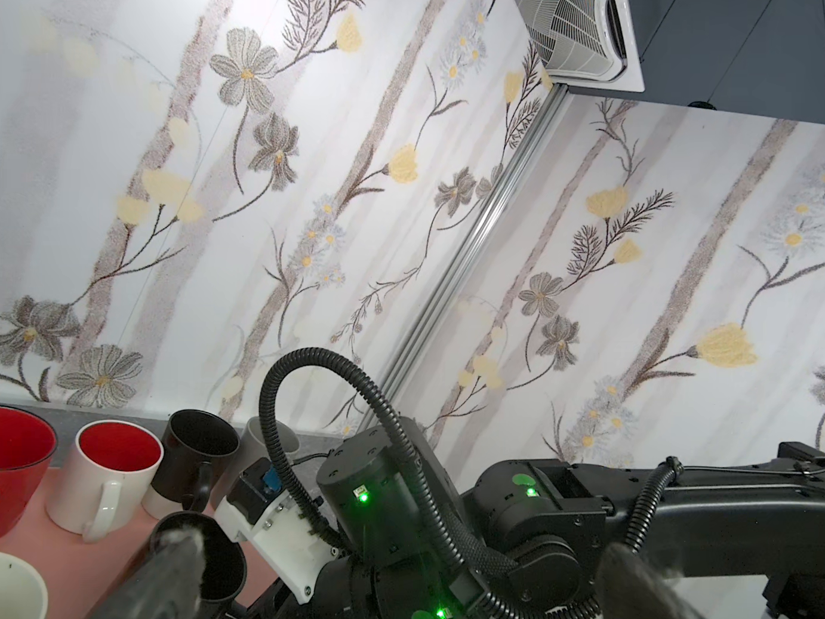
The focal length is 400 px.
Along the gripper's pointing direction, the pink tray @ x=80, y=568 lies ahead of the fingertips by 18.9 centimetres.
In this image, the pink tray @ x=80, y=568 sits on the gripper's left.
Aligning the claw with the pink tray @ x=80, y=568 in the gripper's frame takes 30.1 centimetres left and 27.2 centimetres down.
